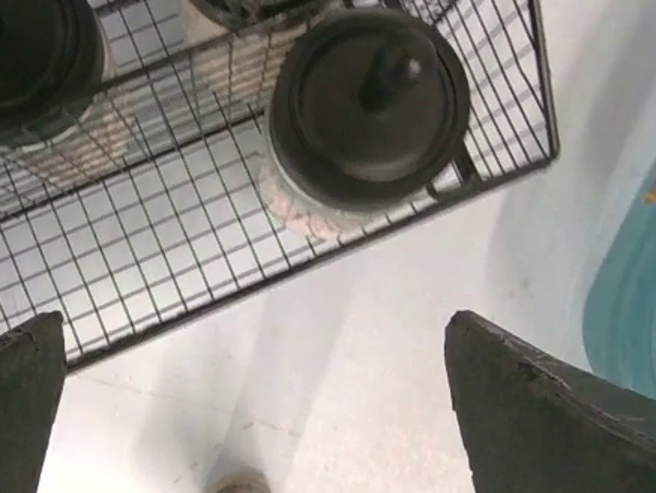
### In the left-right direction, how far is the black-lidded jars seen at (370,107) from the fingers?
Something like 3.4 centimetres right.

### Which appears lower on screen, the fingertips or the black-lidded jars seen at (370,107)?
The fingertips are lower in the picture.

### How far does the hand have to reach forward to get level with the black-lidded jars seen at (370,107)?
About 7.5 centimetres along the axis.

